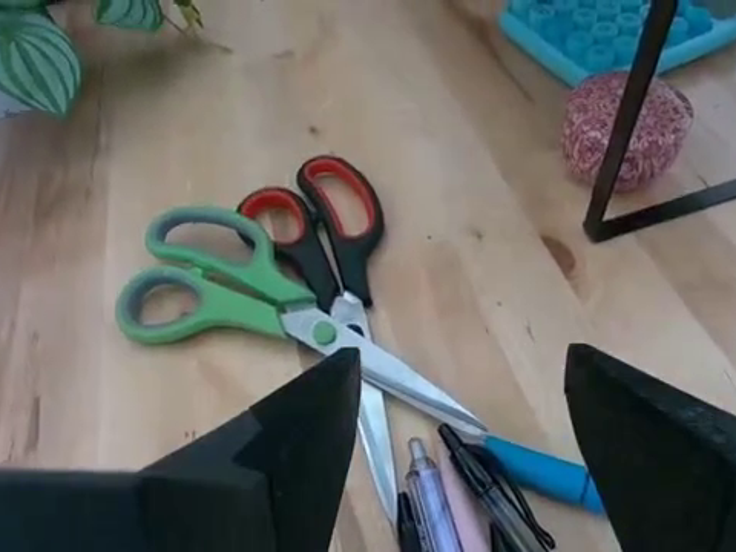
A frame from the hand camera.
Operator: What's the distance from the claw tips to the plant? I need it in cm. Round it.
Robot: 32cm
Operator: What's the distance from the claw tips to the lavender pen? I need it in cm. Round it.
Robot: 10cm
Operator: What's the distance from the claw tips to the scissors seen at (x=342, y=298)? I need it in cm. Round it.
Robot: 14cm
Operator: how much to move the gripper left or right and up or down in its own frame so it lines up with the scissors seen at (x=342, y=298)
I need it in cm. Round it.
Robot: 4cm left, 4cm down
